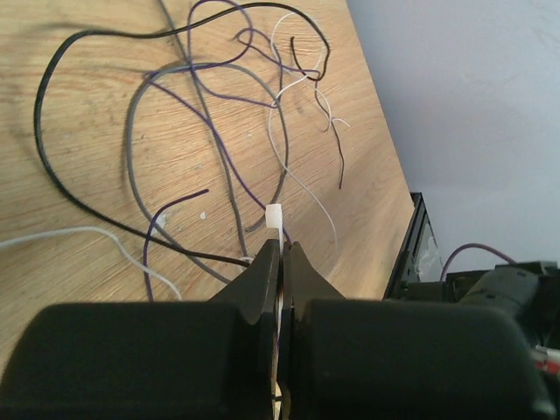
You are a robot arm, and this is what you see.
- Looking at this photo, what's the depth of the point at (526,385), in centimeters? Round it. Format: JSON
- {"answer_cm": 3}
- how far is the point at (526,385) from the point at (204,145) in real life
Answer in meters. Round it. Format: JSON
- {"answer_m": 0.24}
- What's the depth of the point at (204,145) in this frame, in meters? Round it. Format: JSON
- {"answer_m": 0.25}
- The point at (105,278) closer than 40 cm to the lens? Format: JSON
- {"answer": true}
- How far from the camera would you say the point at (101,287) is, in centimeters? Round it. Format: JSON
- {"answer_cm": 17}
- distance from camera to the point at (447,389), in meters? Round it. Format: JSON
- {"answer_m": 0.03}
